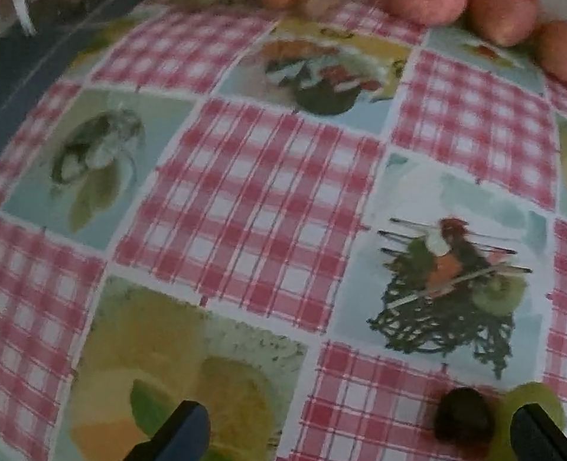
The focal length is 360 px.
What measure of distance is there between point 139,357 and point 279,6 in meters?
0.296

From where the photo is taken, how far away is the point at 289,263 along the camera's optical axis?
0.184 metres

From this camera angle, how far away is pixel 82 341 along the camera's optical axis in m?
0.168

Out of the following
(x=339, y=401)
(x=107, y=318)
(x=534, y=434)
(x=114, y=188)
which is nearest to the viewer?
(x=534, y=434)

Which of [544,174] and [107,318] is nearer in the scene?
[107,318]

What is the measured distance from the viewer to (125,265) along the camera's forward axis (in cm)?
18.7

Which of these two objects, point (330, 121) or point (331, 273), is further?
point (330, 121)

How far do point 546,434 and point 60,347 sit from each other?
22.0 centimetres

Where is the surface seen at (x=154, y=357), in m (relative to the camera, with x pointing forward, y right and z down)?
(0.164, -0.066, 0.059)

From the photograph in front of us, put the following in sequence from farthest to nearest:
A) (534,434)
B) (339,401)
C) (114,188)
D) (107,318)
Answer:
(114,188) > (107,318) > (339,401) > (534,434)

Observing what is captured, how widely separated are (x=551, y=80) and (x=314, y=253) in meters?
0.311

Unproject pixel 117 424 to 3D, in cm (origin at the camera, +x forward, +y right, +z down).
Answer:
(14.9, -8.8, 8.9)

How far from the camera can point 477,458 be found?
134mm

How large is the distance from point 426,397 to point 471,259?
82 millimetres

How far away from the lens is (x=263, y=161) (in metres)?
0.213

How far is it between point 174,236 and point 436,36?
281 millimetres

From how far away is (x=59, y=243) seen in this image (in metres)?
0.195

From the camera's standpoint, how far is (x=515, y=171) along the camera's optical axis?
210mm

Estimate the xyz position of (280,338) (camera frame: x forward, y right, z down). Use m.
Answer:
(0.167, -0.002, 0.051)

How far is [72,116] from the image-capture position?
24.3 cm

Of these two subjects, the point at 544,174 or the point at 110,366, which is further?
the point at 544,174

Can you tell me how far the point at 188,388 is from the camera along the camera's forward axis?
6.21 inches
